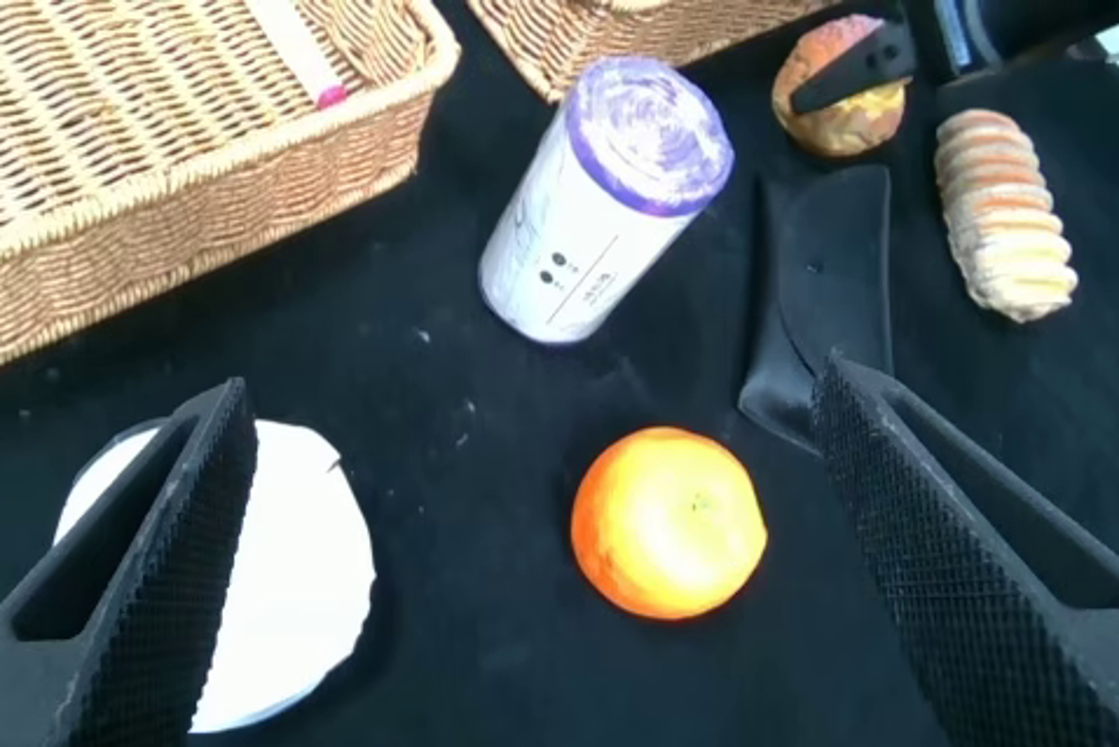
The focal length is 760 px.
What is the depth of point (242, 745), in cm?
25.2
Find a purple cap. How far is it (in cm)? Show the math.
Position in the image: (651, 144)
Opposite edges: (584, 73), (710, 199)
Size in the image = sqrt((710 - 584)^2 + (199 - 73)^2) = 178 px
Real size ≈ 6.1 cm
Distance = focal length * real size / size in the image = 760 * 6.1 / 178 = 26.0 cm
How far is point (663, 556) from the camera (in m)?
0.28
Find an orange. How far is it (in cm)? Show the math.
Position in the image: (666, 518)
Opposite edges: (599, 456), (735, 592)
Size in the image = sqrt((735 - 599)^2 + (592 - 456)^2) = 192 px
Real size ≈ 7.2 cm
Distance = focal length * real size / size in the image = 760 * 7.2 / 192 = 28.5 cm
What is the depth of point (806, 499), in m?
0.36
